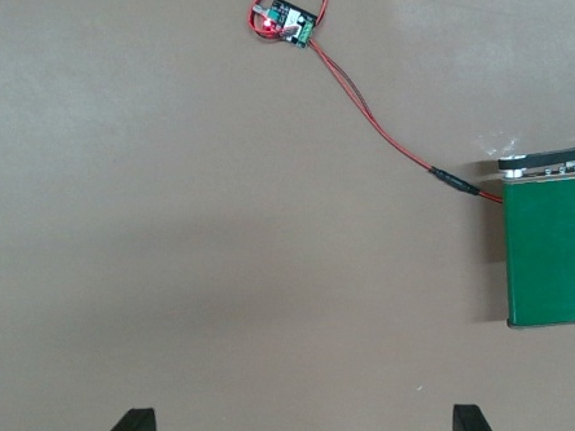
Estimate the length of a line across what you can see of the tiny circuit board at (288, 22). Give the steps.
Physical size ≈ 4.9 cm
Opposite edges: (269, 13), (311, 33)
Apparent size = √((311 − 269)² + (33 − 13)²) = 47 px
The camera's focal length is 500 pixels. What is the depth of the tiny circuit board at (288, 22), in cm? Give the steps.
Distance = focal length × physical size ÷ apparent size = 500 × 4.9 ÷ 47 = 52.1 cm
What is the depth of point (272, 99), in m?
0.55
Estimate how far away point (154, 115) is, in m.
0.56
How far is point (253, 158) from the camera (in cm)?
56.2
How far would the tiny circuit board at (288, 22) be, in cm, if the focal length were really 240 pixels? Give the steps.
Distance = focal length × physical size ÷ apparent size = 240 × 4.9 ÷ 47 = 25.0 cm
